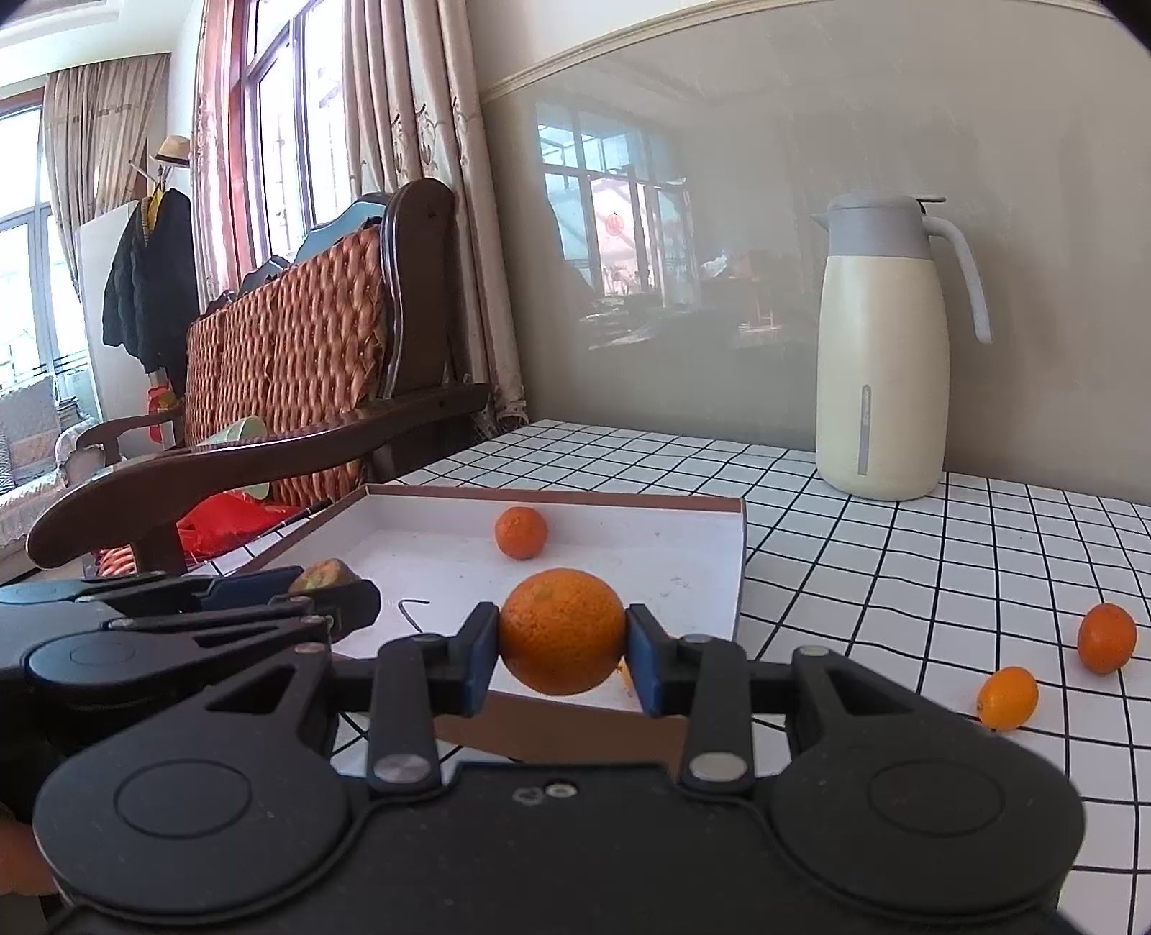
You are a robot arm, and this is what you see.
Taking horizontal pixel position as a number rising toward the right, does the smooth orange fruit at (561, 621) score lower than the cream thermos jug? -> yes
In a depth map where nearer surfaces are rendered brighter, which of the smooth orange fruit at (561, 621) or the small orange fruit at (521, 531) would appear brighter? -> the smooth orange fruit
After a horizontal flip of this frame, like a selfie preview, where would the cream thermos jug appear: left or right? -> left
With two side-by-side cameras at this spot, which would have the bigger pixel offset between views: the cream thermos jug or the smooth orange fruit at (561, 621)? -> the smooth orange fruit
